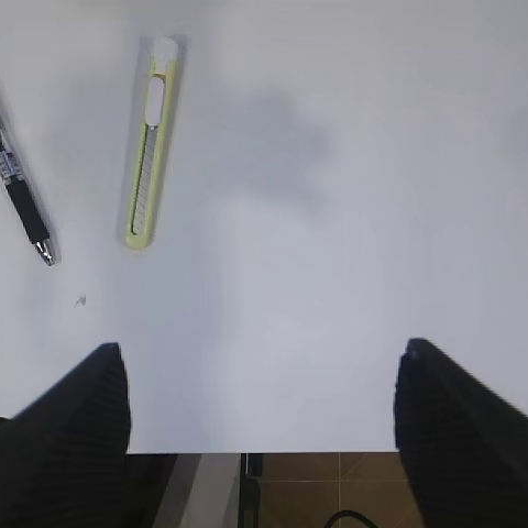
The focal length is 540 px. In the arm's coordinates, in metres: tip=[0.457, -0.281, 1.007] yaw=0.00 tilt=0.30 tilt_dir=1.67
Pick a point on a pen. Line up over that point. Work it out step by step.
Pen: pixel (6, 162)
Where the gripper would land: (263, 239)
Error right in the picture: about -0.151 m
Error up in the picture: about 0.047 m
Picture right, in the arm's axes = (cos(yaw), sin(yaw)) = (cos(0.00), sin(0.00)) = (1.000, 0.000)
Picture up, in the arm's axes = (-sin(yaw), cos(yaw)) = (0.000, 1.000)
Move = error right * picture right + error up * picture up = -0.151 * (1.000, 0.000) + 0.047 * (0.000, 1.000) = (-0.151, 0.047) m
Target = tip + move = (0.457, -0.281) + (-0.151, 0.047) = (0.306, -0.234) m
Distance to move = sqrt((-0.151)^2 + 0.047^2) = 0.158 m
Already lined up (within 0.02 m)? 0.158 >= 0.02, so no
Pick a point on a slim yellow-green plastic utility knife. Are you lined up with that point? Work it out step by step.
Slim yellow-green plastic utility knife: pixel (150, 153)
Where the gripper would land: (263, 239)
Error right in the picture: about -0.068 m
Error up in the picture: about 0.052 m
Picture right, in the arm's axes = (cos(yaw), sin(yaw)) = (cos(0.00), sin(0.00)) = (1.000, 0.000)
Picture up, in the arm's axes = (-sin(yaw), cos(yaw)) = (0.000, 1.000)
Move = error right * picture right + error up * picture up = -0.068 * (1.000, 0.000) + 0.052 * (0.000, 1.000) = (-0.068, 0.052) m
Target = tip + move = (0.457, -0.281) + (-0.068, 0.052) = (0.389, -0.229) m
Distance to move = sqrt((-0.068)^2 + 0.052^2) = 0.086 m
Lined up (within 0.02 m)? 0.086 >= 0.02, so no
